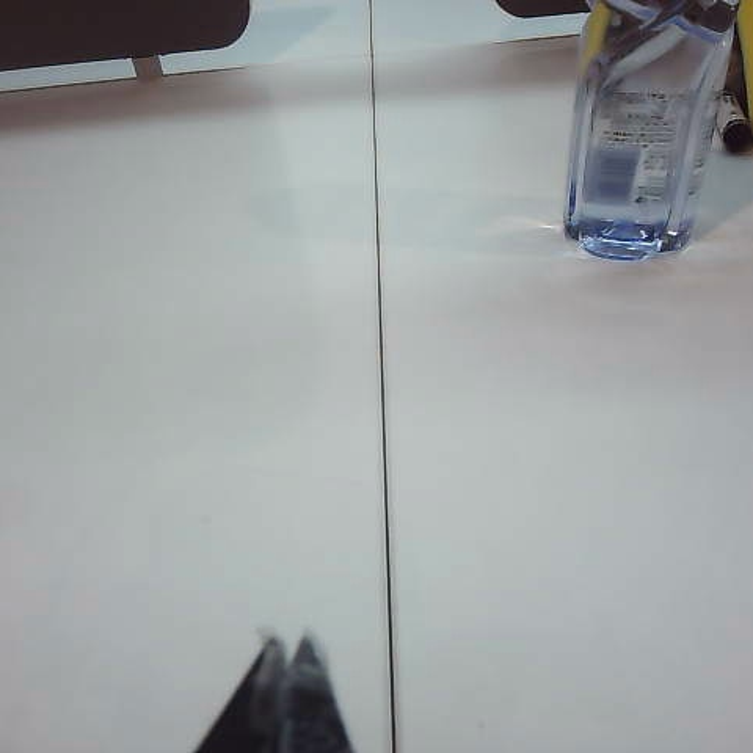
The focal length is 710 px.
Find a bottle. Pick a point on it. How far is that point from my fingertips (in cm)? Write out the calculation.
Where the fingertips would meet: at (292, 651), depth ≈ 9.6 cm
Bottle: at (654, 55), depth ≈ 30.0 cm
Forward = object depth − fingertip depth = 30.0 − 9.6 = 20.4 cm
Right of the fingertips ≈ 13.3 cm
Down from the fingertips ≈ -17.0 cm
Total distance = √(forward² + right² + down²) = √(20.4² + 13.3² + (-17.0)²) = 29.7 cm
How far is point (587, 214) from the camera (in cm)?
35.6
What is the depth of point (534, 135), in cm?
47.2
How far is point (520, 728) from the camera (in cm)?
18.9
